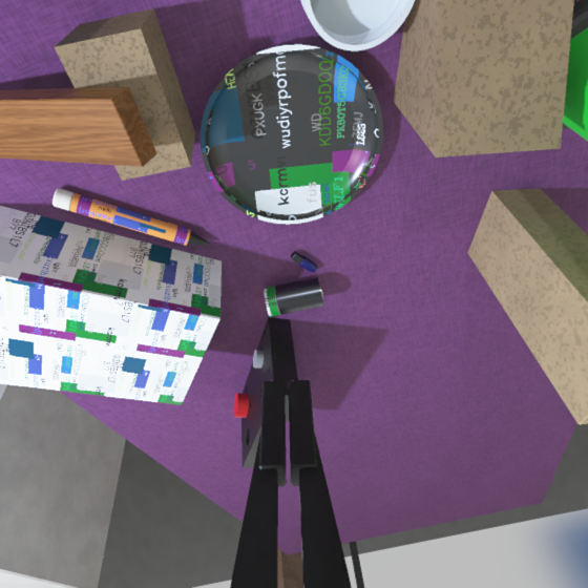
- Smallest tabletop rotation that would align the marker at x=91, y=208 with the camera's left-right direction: 27 deg
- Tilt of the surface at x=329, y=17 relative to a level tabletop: 0 deg
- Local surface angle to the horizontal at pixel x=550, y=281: 90 deg
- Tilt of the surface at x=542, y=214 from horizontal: 90 deg
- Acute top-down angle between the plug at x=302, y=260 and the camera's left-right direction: 43 deg
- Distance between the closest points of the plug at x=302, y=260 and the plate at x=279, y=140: 4.4 cm
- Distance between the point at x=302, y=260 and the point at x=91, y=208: 20.2 cm
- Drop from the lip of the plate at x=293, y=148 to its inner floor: 1.3 cm
